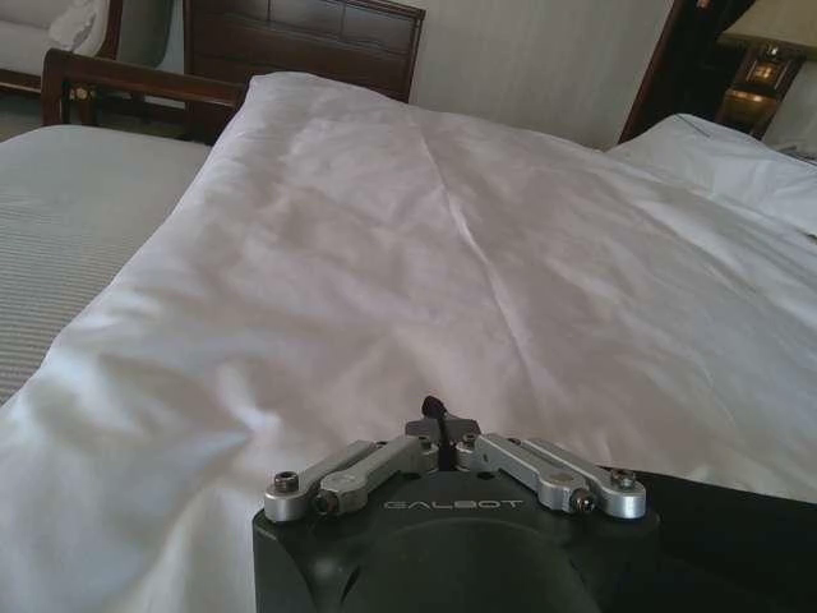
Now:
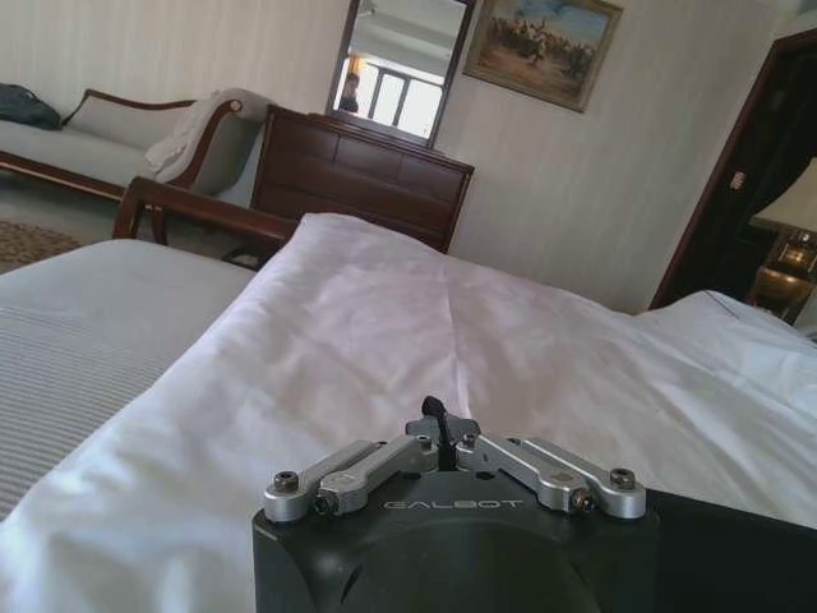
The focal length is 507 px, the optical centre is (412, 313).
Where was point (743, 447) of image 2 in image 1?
[723, 245]
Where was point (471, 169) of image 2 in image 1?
[422, 13]
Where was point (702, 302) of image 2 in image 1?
[674, 125]
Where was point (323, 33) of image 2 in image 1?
out of view
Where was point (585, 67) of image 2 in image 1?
out of view
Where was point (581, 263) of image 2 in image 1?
[545, 111]
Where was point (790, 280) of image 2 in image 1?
[757, 99]
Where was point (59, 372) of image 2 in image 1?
[33, 259]
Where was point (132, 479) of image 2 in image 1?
[156, 310]
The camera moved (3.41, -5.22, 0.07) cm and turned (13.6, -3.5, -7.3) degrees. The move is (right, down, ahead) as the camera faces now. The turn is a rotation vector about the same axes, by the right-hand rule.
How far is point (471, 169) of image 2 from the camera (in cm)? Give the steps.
In image 1: (422, 13)
Lens distortion: small
Without the rotation = (422, 13) rotated by (-13.6, 3.5, 7.3) degrees = (478, 162)
Parallax in x = 478 - 471 = 7 px, too small to triangulate
Depth by eye ≈ 279.4 cm
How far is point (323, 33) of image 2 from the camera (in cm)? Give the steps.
In image 1: out of view, so can't triangulate
Depth by eye ≈ 297.0 cm
